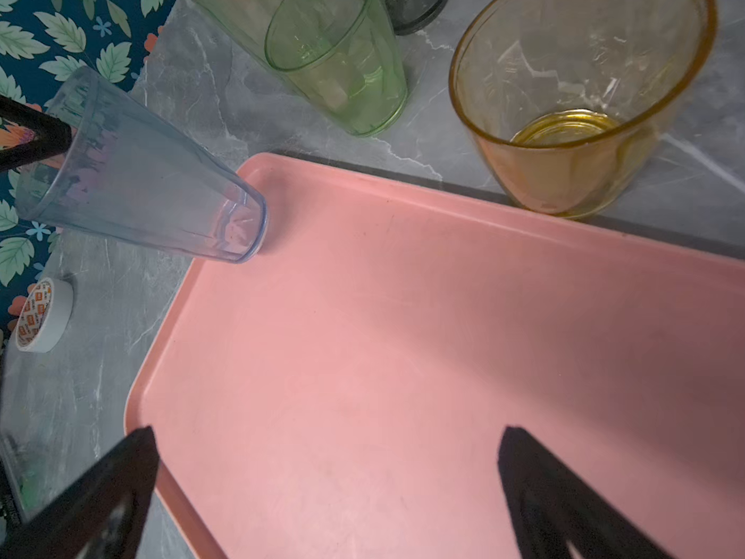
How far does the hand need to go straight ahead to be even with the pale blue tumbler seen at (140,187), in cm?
13.1 cm

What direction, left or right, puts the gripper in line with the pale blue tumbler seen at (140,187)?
Left

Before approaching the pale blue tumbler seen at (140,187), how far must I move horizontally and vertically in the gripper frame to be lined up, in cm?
Left 10.0 cm / up 2.3 cm

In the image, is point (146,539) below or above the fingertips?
Below

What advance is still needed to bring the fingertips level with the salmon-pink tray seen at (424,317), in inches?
4.5 in

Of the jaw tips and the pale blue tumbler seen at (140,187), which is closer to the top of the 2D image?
The pale blue tumbler seen at (140,187)

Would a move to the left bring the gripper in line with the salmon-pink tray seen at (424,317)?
No

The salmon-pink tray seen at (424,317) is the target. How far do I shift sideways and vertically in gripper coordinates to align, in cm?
Right 6.4 cm / down 5.1 cm

